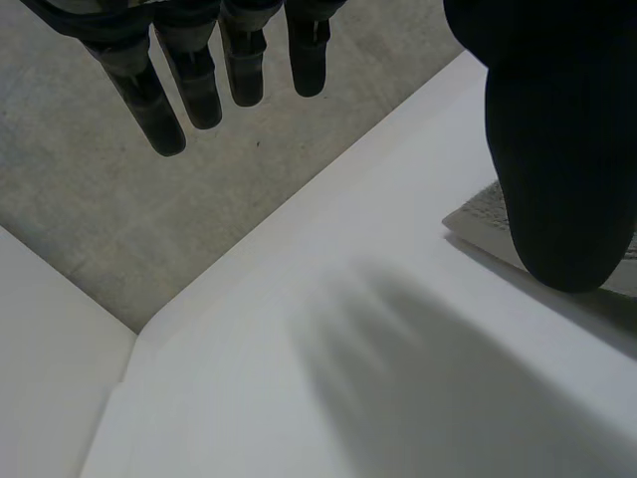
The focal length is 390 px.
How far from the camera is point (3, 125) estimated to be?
530 millimetres

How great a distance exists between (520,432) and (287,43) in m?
0.59

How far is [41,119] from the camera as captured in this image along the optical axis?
0.54m

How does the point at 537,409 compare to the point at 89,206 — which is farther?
the point at 89,206

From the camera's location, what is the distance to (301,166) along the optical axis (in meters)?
0.65

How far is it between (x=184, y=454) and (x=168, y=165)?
0.44 metres

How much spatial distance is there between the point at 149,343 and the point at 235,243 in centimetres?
20.2

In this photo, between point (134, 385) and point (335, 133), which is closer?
point (134, 385)

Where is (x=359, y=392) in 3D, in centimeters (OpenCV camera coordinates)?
(2.3, 8.5, 21.9)

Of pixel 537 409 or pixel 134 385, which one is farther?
pixel 134 385

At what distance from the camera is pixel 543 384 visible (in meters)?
0.16

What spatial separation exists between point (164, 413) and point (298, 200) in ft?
1.17

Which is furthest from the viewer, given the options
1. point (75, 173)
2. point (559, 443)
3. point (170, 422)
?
point (75, 173)

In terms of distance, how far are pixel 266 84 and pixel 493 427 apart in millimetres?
565

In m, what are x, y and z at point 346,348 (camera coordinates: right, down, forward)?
(0.018, 0.070, 0.257)

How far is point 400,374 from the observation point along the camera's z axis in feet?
0.69

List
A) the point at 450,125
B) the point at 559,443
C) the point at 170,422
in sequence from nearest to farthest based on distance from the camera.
the point at 559,443, the point at 170,422, the point at 450,125

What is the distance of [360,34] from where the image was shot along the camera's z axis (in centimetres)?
61.4

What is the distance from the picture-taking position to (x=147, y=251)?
2.051ft

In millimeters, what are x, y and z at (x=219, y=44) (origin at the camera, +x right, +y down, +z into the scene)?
(-146, -289, 565)

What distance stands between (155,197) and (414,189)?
41.8 cm

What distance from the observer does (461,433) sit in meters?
0.17

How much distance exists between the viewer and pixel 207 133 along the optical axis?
598 mm
